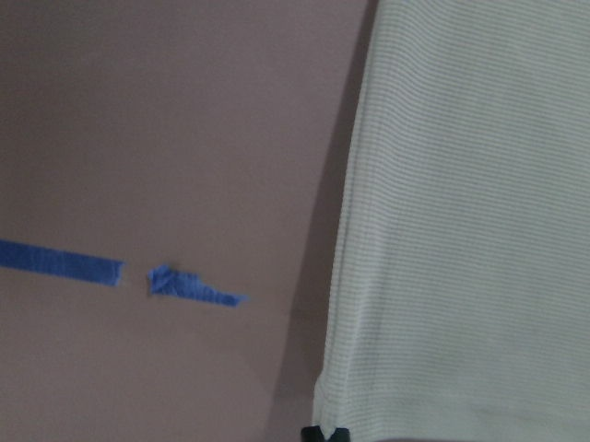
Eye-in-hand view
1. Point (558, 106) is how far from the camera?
around 17.5 centimeters
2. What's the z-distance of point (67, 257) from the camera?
around 16.2 centimeters
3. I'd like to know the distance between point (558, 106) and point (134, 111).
around 16.9 centimeters
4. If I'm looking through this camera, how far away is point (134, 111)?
around 16.1 centimeters
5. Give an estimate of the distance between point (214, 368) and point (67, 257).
around 7.1 centimeters
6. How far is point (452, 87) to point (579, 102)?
around 5.5 centimeters
